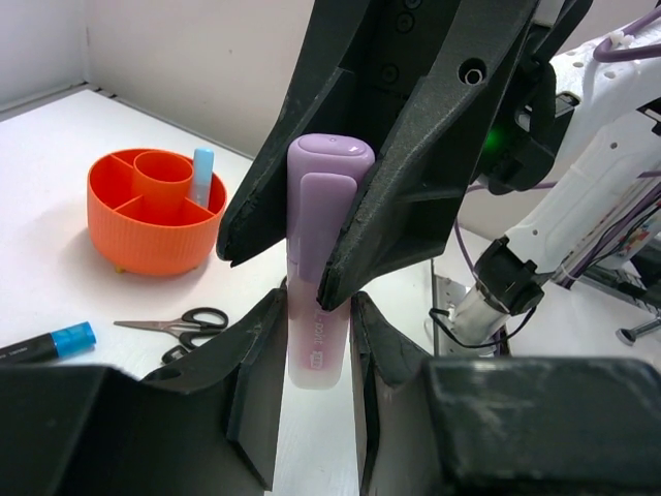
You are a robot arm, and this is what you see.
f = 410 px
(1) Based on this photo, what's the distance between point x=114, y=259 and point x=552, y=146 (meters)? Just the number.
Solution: 0.426
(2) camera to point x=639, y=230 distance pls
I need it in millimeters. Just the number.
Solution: 855
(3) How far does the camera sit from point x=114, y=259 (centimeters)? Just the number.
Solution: 43.6
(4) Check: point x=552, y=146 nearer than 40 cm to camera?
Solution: Yes
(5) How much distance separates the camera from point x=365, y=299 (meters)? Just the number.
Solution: 0.131
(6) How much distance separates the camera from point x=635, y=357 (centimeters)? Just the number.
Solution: 73.2
